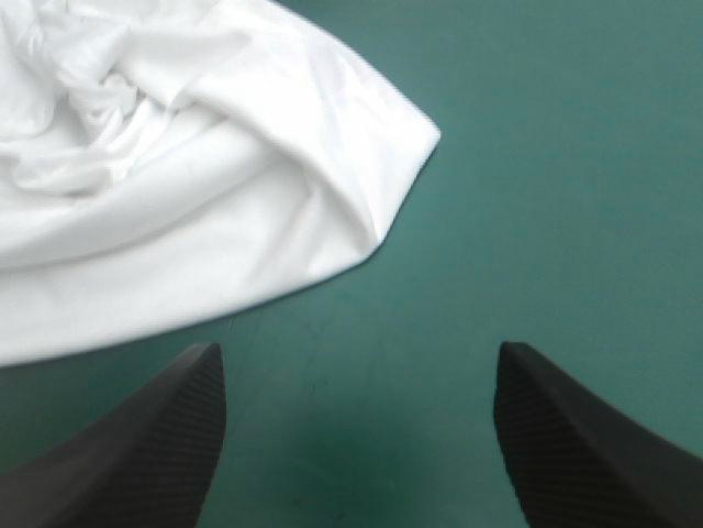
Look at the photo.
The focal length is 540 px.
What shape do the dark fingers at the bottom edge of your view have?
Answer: Tapered, narrowing toward the tips
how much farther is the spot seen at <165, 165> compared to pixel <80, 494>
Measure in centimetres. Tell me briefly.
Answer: Approximately 19.2 cm.
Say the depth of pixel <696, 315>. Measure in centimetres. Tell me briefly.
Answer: 27.3 cm, roughly.
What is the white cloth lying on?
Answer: A dark green surface
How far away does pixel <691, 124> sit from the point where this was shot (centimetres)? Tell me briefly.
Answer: Somewhere near 30.7 cm.
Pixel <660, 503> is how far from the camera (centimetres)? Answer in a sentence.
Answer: The camera is 6.3 cm from pixel <660, 503>.
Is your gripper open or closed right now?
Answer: Open
